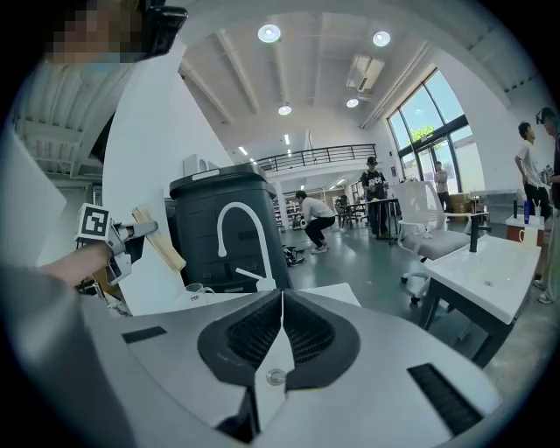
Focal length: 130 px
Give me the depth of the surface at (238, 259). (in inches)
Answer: 24.0 inches
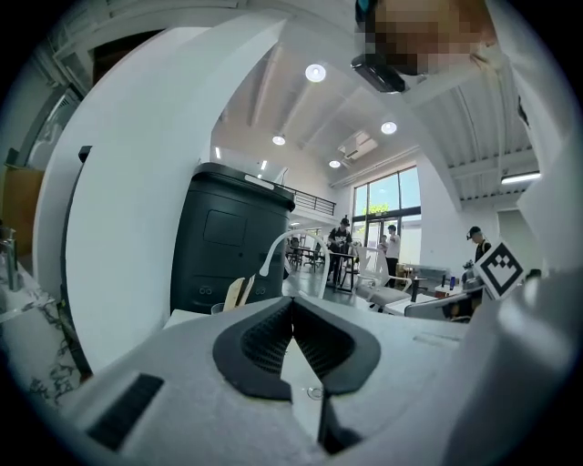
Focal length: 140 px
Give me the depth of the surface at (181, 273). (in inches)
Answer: 16.4 inches
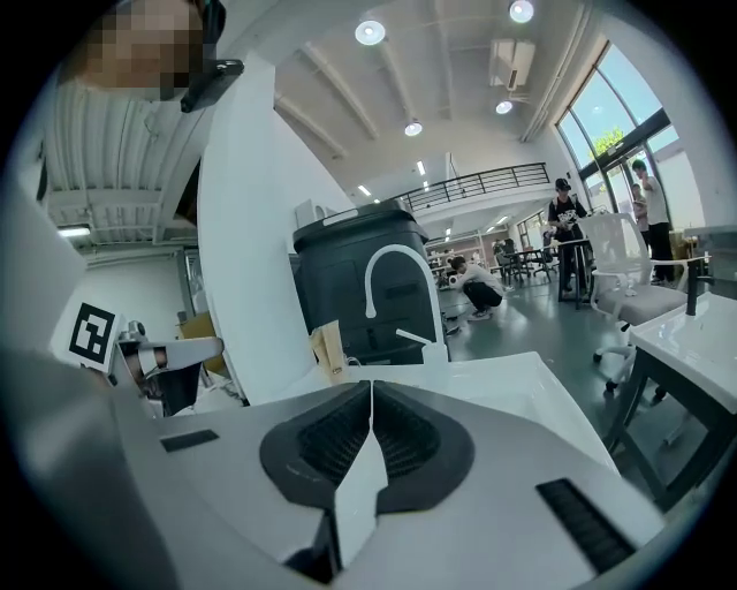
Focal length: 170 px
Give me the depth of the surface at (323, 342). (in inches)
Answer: 16.2 inches
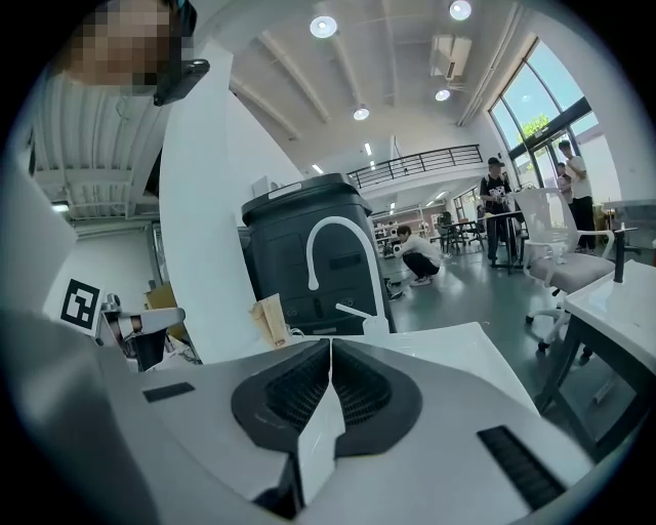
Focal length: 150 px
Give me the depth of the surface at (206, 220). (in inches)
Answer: 17.8 inches
